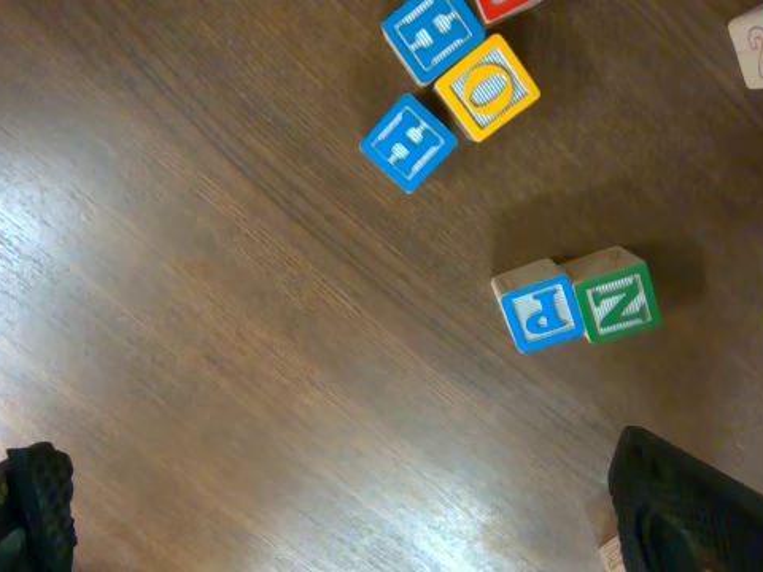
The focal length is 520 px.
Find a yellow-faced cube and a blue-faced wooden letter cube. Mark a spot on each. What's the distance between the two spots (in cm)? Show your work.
Yellow-faced cube: at (488, 89), depth ~ 20.5 cm
Blue-faced wooden letter cube: at (410, 142), depth ~ 21.5 cm
Offset in the image plane ~ 3.5 cm
Depth offset = 21.5 - 20.5 = 1.0 cm
Total distance = sqrt(offset in the image plane**2 + depth offset**2) = sqrt(3.5**2 + 1.0**2) = 3.6 cm
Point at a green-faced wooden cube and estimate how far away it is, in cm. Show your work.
Position in the image: (608, 275)
Opposite edges: (600, 251), (627, 334)
Size in pixels = sqrt((627 - 600)**2 + (334 - 251)**2) = 87 px
Physical size ~ 3.9 cm
Depth = focal length * physical size / size in pixels = 520 * 3.9 / 87 = 23.3 cm
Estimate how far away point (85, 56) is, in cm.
25.7
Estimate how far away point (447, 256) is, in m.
0.257
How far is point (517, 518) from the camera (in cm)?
29.5
